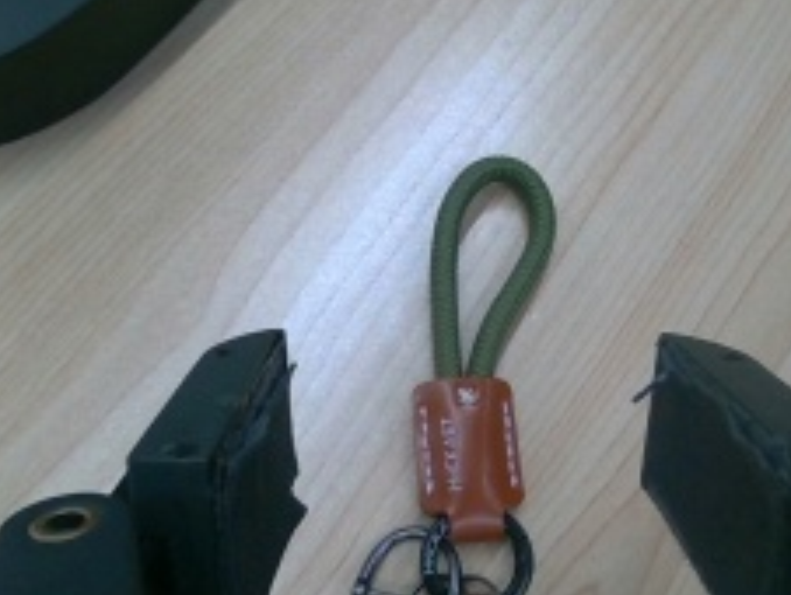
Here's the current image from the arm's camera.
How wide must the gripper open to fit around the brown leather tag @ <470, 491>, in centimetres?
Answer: about 2.5 cm
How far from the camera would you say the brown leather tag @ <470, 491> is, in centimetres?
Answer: about 18.3 cm
